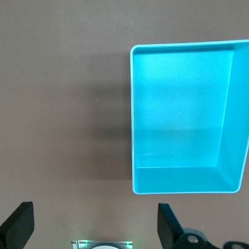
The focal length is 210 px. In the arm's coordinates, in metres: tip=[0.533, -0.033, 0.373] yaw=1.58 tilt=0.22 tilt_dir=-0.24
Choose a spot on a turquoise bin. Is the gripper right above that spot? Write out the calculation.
Turquoise bin: at (242, 109)
Where the gripper would land: (114, 106)
Offset right in the picture ≈ 0.273 m
Offset up in the picture ≈ 0.008 m
Picture right, in the arm's axes = (cos(yaw), sin(yaw)) = (cos(1.58), sin(1.58)) = (-0.009, 1.000)
Picture up, in the arm's axes = (-sin(yaw), cos(yaw)) = (-1.000, -0.009)
Move = offset right · picture right + offset up · picture up = 0.273 · (-0.009, 1.000) + 0.008 · (-1.000, -0.009) = (-0.010, 0.273) m
New position = tip + move = (0.533, -0.033) + (-0.010, 0.273) = (0.523, 0.240) m
Length of the move = √((-0.010)² + 0.273²) = 0.273 m
Lined up (within 0.02 m)? 0.273 ≥ 0.02, so no
